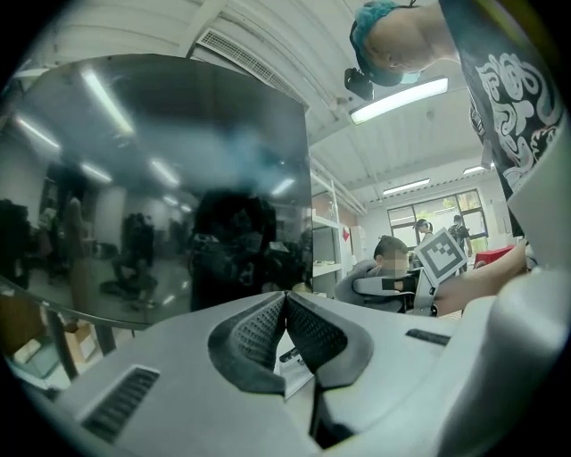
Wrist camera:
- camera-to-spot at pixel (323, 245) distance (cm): 154
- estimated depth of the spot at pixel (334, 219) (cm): 145
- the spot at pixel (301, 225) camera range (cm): 36
